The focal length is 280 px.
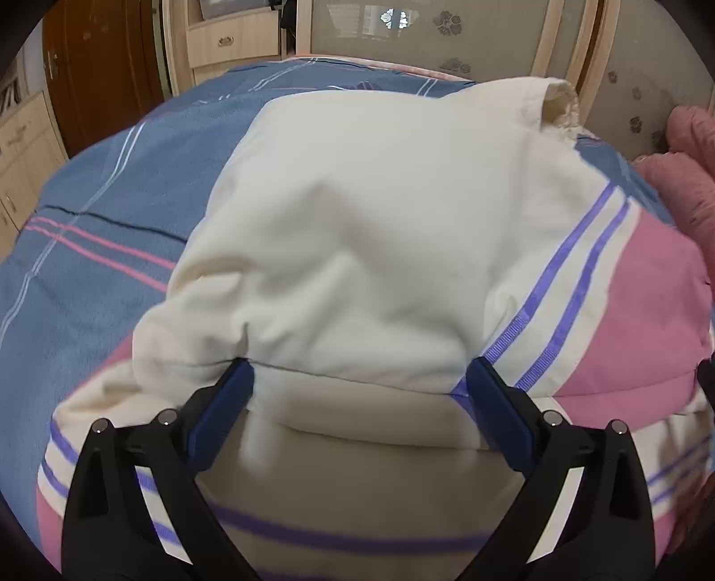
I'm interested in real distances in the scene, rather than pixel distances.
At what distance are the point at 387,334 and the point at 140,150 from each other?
31.5cm

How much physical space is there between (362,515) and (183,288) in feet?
0.392

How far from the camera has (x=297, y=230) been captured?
10.7 cm

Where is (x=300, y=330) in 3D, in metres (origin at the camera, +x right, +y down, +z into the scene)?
(-0.022, 0.016, 0.104)

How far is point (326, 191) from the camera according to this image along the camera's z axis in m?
0.109

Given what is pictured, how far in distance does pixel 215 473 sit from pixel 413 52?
1.038 m

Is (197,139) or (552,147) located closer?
(552,147)

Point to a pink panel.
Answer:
(639,313)

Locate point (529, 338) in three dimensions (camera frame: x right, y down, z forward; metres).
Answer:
(0.080, 0.024, 0.110)

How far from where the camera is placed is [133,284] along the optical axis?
0.128 meters

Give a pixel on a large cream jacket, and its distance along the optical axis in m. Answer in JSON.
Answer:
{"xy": [357, 215], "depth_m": 0.110}

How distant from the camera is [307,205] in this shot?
0.353 feet

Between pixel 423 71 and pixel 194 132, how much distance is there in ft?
2.400

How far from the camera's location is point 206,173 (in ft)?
0.614

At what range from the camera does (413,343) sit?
4.22 inches

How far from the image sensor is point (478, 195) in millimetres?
120

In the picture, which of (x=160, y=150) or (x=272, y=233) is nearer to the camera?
(x=272, y=233)

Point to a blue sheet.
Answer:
(90, 250)

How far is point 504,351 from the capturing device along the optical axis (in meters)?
0.109

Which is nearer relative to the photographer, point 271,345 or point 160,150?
point 271,345

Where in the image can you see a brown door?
(98, 71)
